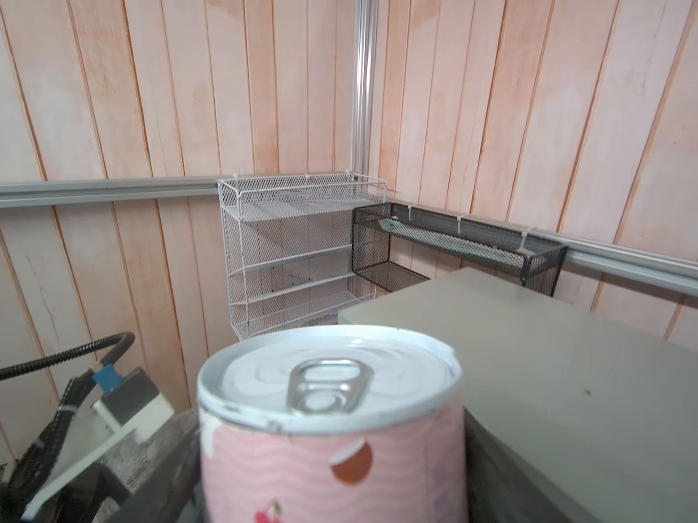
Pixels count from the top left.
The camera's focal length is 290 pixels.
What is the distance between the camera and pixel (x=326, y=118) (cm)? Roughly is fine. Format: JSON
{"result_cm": 65}
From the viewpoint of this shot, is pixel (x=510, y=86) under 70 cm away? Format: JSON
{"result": true}
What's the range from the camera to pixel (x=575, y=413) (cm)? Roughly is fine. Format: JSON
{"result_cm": 19}
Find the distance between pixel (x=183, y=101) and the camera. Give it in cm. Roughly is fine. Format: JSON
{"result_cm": 49}
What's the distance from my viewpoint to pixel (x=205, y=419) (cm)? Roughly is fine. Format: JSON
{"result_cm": 6}
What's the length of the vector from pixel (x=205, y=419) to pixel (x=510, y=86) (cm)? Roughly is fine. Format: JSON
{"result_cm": 58}
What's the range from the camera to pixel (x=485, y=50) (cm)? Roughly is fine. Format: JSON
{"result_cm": 49}
